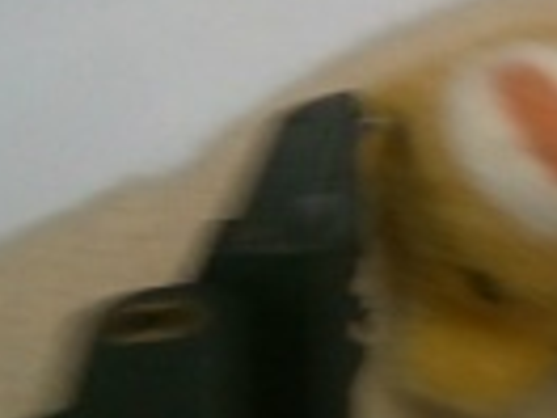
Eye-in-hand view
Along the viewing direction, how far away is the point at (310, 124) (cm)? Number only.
10.0
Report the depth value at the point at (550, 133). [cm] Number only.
9.0
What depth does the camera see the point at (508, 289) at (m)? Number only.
0.091
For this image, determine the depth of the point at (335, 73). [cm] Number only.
16.9
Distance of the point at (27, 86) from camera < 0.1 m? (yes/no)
No
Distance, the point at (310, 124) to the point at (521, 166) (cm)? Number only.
2.4
